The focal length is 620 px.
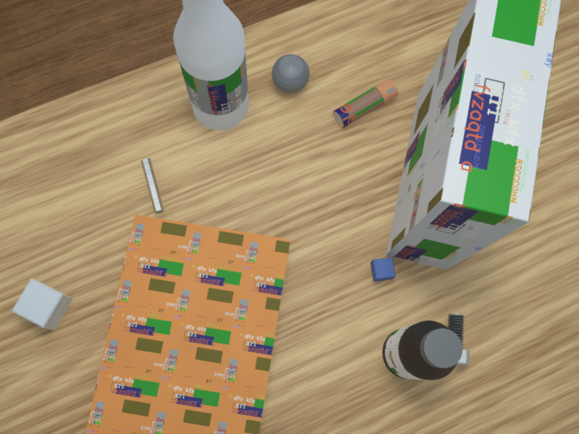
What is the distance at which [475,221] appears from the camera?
457 millimetres

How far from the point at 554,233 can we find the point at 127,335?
438 mm

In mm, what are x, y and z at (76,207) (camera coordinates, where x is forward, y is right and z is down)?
(631, -216, -9)

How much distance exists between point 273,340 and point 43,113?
1.112ft

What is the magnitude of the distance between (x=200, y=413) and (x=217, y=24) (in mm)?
338

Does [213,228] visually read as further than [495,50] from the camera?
Yes

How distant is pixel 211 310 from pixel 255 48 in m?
0.291

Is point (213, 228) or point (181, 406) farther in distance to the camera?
point (213, 228)

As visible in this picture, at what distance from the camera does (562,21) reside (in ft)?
2.305

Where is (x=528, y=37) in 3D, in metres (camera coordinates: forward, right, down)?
(0.464, 0.178, -0.133)

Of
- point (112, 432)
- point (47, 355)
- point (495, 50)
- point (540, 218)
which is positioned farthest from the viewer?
point (540, 218)

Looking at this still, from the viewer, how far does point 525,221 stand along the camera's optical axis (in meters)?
0.431

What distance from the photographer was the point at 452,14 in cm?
70.0

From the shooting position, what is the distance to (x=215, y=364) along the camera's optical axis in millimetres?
575

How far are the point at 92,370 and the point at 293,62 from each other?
362mm

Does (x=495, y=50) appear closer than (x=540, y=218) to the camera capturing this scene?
Yes

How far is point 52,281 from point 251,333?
0.671 ft

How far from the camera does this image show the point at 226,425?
56.2cm

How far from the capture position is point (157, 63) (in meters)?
0.673

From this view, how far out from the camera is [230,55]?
52.1 cm

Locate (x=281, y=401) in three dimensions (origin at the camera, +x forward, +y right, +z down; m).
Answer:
(0.592, -0.008, 0.176)

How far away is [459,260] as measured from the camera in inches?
22.71

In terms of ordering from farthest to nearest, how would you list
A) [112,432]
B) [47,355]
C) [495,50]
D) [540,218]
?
[540,218]
[47,355]
[112,432]
[495,50]
